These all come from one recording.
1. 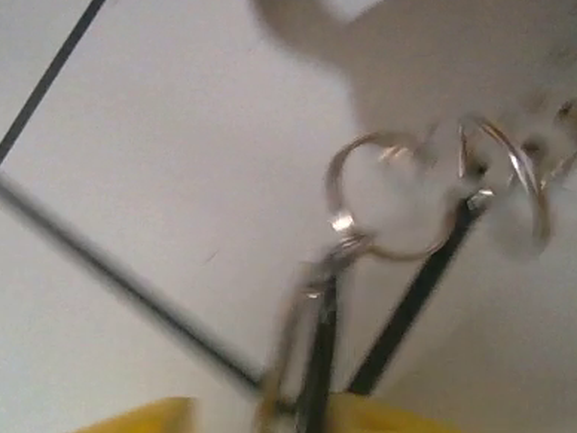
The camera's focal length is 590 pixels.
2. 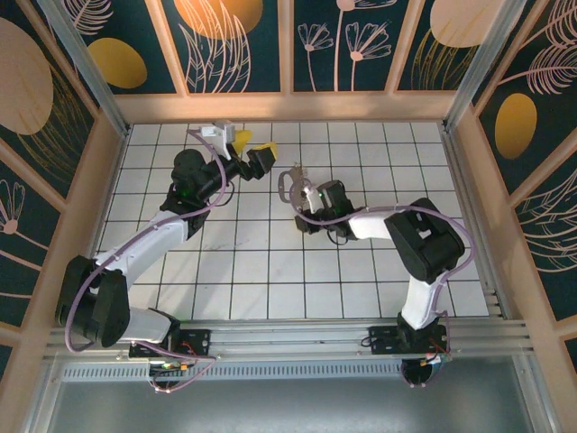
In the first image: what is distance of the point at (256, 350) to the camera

10.9 cm

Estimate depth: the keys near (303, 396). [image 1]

10.6 cm

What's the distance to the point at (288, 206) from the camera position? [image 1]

11.4 cm

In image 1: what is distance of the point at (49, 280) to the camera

12.5 cm

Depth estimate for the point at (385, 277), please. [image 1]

10.6 cm

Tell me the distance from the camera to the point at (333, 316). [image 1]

10.7 cm

